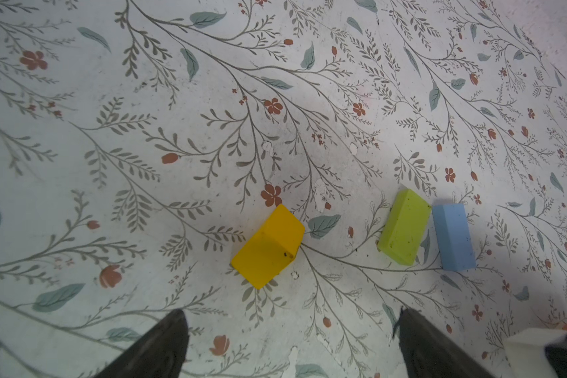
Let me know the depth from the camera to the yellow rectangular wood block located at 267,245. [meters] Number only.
0.152

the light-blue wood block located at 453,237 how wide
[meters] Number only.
0.033

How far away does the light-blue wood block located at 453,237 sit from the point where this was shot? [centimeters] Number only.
22.0

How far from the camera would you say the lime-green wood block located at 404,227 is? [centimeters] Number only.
20.4

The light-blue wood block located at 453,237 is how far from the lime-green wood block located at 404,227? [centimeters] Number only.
5.9

